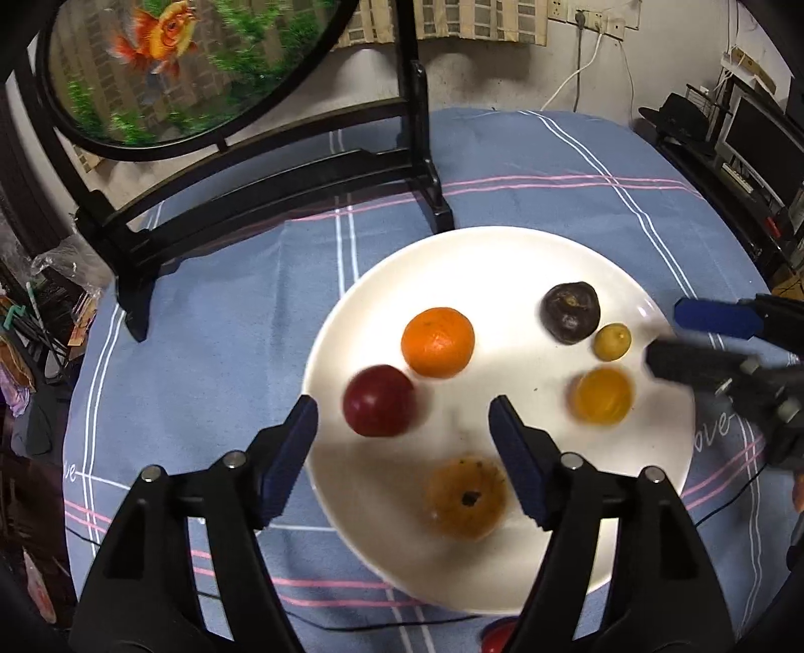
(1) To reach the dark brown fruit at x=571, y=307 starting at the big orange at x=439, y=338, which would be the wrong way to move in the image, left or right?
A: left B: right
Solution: A
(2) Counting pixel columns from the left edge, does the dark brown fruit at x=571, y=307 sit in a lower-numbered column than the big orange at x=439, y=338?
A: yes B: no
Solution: B
